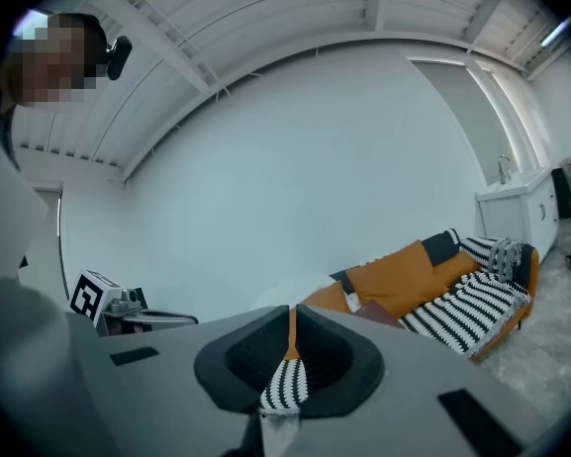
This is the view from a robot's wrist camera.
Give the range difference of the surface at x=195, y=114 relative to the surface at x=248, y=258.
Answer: 0.201 meters
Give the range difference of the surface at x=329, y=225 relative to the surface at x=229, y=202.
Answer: -0.212 meters
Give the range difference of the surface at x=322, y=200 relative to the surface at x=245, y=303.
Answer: -0.165 meters
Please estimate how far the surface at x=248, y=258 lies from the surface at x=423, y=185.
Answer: 1.472 meters
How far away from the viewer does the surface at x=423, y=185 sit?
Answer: 0.834 meters
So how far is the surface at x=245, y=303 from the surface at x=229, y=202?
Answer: 0.893 meters
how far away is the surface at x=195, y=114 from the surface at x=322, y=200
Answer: 1.815 meters
